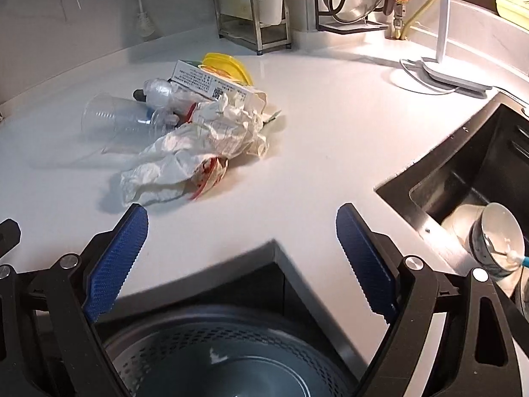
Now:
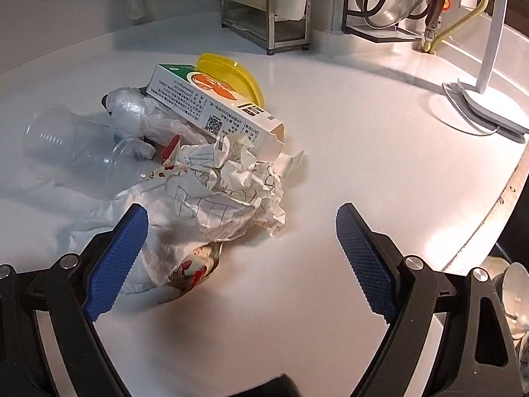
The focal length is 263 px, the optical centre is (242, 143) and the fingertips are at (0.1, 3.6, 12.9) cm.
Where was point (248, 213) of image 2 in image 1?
[241, 133]
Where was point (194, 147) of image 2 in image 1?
[206, 104]
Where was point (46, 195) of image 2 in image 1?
[95, 160]
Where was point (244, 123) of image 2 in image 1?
[237, 89]
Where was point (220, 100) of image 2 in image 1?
[220, 77]
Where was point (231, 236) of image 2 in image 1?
[233, 152]
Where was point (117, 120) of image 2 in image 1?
[151, 99]
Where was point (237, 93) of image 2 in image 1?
[233, 76]
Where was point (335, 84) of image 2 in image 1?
[313, 71]
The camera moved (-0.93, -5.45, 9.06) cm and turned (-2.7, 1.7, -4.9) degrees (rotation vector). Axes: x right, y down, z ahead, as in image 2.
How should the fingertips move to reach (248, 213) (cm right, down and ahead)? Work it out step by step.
Same point in image 1: (241, 133)
Lens distortion: small
With the camera's turn undone = (241, 133) rotated by (2.7, -1.7, 4.9) degrees = (235, 120)
Disparity in y = 120 - 213 = -93 px
Pixels from centre = 120 - 143 = -23 px
Depth = (focal length * move down - pixels from centre * move ahead) / disparity = (263 * (-5.45) - (-23) * 9.06) / (-93) = (-1433.35 - (-208.38)) / (-93) = -1224.97 / (-93) = 13.2 cm
Right of the camera = (x - centre x) * depth / focal length = (248 - 242) * 13.2 / 263 = 0.3 cm
Down from the camera = (y - centre y) * depth / focal length = (213 - 143) * 13.2 / 263 = 3.5 cm
Offset = (right, down, depth) - fingertips = (0.3, 3.5, 13.2) - (0.1, 3.6, 12.9) = (0.2, -0.1, 0.3) cm
Between the fingers? yes
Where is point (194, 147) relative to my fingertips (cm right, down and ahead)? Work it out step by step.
Same point in image 1: (206, 104)
Lens distortion: small
With the camera's turn undone = (206, 104) rotated by (2.7, -1.7, 4.9) degrees = (202, 88)
Disparity in y = 88 - 147 = -59 px
Pixels from centre = 88 - 143 = -55 px
Depth = (focal length * move down - pixels from centre * move ahead) / disparity = (263 * (-5.45) - (-55) * 9.06) / (-59) = (-1433.35 - (-498.3)) / (-59) = -935.05 / (-59) = 15.8 cm
Right of the camera = (x - centre x) * depth / focal length = (194 - 242) * 15.8 / 263 = -2.9 cm
Down from the camera = (y - centre y) * depth / focal length = (147 - 143) * 15.8 / 263 = 0.2 cm
Offset = (right, down, depth) - fingertips = (-2.9, 0.2, 15.8) - (0.1, 3.6, 12.9) = (-3.0, -3.4, 2.9) cm
Between the fingers? no
